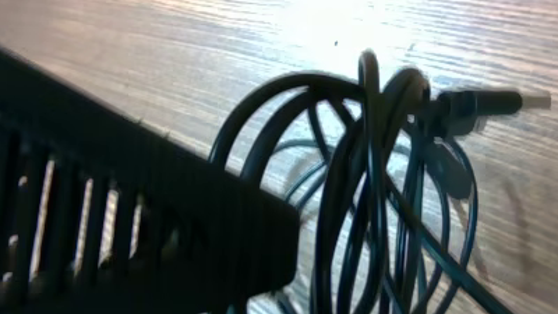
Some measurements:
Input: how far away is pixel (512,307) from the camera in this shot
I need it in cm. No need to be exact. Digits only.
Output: 18
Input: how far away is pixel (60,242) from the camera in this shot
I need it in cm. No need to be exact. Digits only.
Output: 7
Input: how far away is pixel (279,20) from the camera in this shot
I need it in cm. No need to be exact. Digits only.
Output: 30
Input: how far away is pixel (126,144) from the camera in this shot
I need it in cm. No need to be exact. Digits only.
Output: 7
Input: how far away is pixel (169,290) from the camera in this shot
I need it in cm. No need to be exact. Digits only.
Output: 7
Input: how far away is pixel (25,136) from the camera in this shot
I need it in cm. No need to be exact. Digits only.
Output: 7
